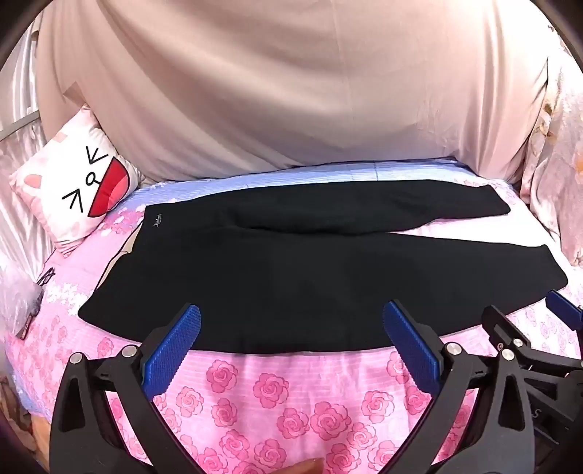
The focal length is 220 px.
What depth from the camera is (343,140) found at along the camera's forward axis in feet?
1.484

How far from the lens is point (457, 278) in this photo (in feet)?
0.832

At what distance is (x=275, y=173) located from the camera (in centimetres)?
56.0

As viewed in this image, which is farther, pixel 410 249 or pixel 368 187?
pixel 368 187

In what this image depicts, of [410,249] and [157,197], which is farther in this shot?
[157,197]

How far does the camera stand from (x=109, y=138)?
1.536 feet

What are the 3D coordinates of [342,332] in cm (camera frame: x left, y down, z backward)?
(-5.7, 10.5, -22.6)

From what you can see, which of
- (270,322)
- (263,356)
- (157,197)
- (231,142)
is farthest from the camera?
(157,197)

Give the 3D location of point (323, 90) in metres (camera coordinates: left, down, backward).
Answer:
(-0.063, -0.276, -0.356)

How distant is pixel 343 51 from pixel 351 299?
41.2 centimetres

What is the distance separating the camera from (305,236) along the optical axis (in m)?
0.341

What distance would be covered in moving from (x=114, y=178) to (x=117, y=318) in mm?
463

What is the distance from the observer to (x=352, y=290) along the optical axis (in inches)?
10.50

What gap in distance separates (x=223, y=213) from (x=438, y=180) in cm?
48.9

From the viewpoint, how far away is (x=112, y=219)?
500mm

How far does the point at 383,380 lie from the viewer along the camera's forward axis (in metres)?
0.179

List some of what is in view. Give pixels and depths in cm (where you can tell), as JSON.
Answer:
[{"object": "beige cloth", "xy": [292, 91], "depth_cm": 36.0}, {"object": "dark strap", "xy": [36, 306]}, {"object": "pink rose sheet", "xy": [292, 401], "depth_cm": 17.5}, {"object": "white cat-face cushion", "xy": [80, 190]}]

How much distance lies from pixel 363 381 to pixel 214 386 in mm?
154
